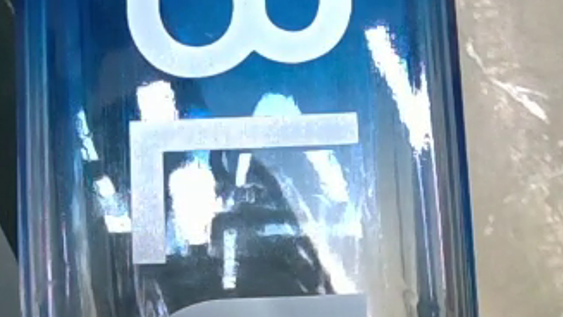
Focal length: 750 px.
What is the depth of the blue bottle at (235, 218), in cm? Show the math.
True span ~ 5.8 cm
Edges: (20, 225), (468, 211)
Span in the image = sqrt((468 - 20)**2 + (225 - 211)**2) = 448 px
Distance = focal length * true span / span in the image = 750 * 5.8 / 448 = 9.7 cm
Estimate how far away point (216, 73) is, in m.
0.096
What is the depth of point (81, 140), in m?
0.096
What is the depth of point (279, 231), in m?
0.095
